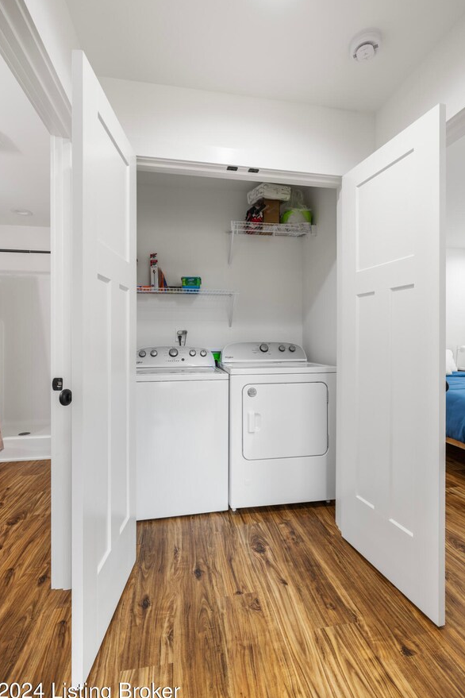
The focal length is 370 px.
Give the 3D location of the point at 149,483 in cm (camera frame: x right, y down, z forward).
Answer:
(-45, 73, 202)

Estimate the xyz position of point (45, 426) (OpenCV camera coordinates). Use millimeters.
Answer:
(-1820, 756, 3611)

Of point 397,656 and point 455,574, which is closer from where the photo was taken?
point 397,656

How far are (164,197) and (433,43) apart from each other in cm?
182

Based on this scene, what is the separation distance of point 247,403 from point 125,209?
1200mm

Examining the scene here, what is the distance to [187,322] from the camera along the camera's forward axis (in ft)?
9.07

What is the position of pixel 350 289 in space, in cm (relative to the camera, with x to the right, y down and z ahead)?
(58, -29, 181)

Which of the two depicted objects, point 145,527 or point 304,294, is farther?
point 304,294

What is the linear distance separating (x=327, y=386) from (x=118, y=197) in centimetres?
154

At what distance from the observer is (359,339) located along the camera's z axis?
1740 millimetres

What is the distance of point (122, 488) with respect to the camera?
146 centimetres

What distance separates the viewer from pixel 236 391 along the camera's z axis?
6.93ft

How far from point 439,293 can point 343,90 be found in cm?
120

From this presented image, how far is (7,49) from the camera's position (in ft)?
3.35

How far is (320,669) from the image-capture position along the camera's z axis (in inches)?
44.0

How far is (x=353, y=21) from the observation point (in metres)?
1.40

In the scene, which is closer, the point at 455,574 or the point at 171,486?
the point at 455,574

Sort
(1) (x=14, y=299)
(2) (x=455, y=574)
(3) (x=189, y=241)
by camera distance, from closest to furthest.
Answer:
1. (2) (x=455, y=574)
2. (3) (x=189, y=241)
3. (1) (x=14, y=299)

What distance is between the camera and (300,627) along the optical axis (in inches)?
50.6

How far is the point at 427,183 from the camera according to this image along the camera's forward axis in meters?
1.30

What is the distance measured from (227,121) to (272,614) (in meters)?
2.14

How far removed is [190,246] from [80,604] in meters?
2.29

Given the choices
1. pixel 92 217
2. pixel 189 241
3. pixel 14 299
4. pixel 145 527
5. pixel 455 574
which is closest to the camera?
pixel 92 217
